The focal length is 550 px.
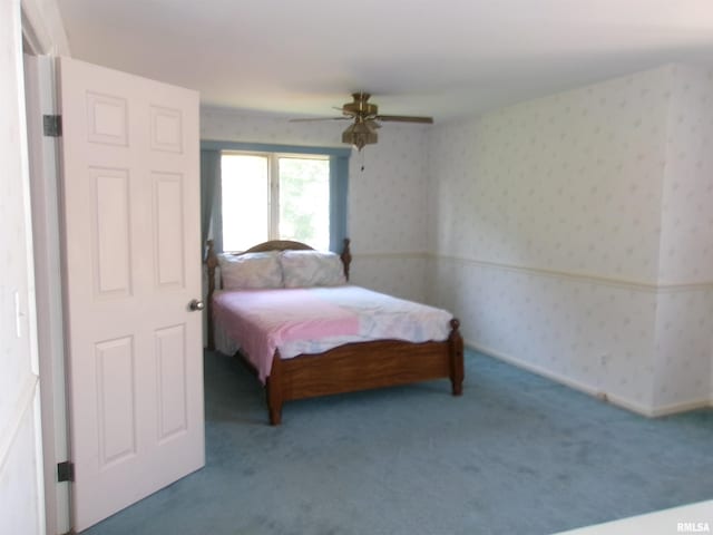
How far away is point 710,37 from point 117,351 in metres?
3.43

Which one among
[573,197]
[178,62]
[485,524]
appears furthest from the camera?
[573,197]

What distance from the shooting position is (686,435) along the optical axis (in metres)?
3.39

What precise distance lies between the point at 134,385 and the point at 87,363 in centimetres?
27

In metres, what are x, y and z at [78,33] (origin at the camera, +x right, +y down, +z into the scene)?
(-1.50, -1.26, 2.98)

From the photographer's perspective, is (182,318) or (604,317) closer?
(182,318)

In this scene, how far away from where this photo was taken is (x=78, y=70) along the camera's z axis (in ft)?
7.38

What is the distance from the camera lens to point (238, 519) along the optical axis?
8.04 feet

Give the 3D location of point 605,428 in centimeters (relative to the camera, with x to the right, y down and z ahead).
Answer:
(157, 102, 349)

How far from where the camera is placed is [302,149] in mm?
5582

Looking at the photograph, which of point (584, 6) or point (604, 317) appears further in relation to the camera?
point (604, 317)

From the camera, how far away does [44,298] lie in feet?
7.25

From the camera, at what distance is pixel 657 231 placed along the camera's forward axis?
3609 mm

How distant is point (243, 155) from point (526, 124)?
2710 millimetres

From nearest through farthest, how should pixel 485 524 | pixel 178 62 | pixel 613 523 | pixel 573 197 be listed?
1. pixel 613 523
2. pixel 485 524
3. pixel 178 62
4. pixel 573 197

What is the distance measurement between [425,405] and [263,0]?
274 cm

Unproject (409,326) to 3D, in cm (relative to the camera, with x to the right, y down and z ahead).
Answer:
(38, 42, 395)

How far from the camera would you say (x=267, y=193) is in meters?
5.64

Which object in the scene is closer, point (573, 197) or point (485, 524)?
point (485, 524)

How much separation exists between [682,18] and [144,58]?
9.90ft

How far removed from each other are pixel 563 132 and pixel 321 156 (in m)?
2.50

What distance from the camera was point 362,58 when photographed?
339 cm

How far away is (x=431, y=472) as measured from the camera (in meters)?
2.90
